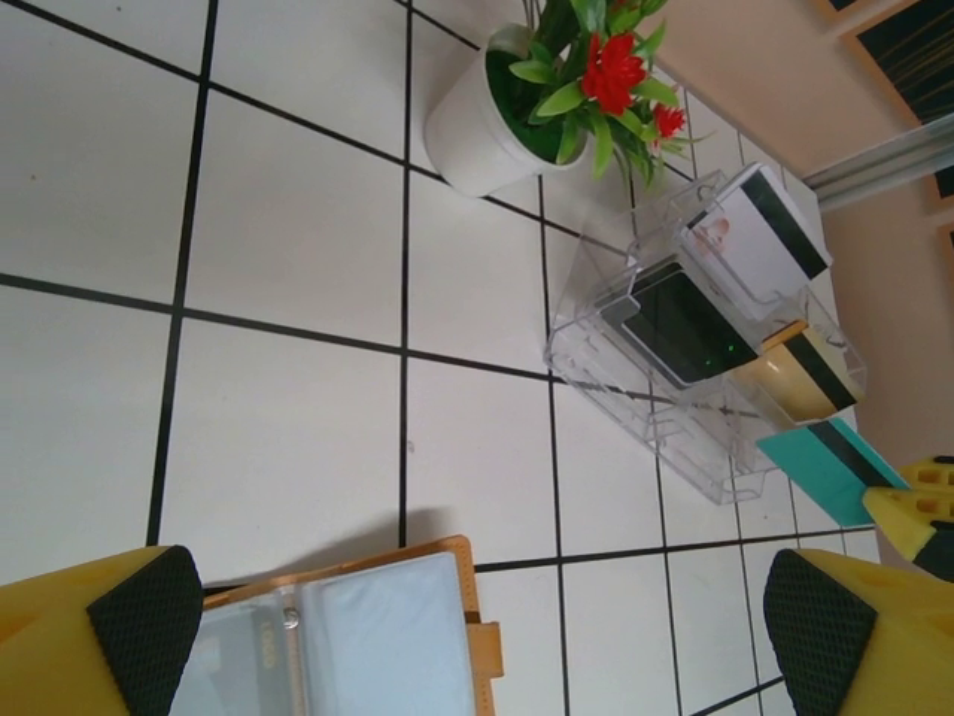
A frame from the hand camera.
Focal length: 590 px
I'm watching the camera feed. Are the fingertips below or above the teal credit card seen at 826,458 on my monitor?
below
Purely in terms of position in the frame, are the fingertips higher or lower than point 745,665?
higher
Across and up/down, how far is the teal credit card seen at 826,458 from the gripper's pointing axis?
right by 19.7 cm / down by 12.4 cm
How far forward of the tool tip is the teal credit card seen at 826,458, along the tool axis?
20.5 cm
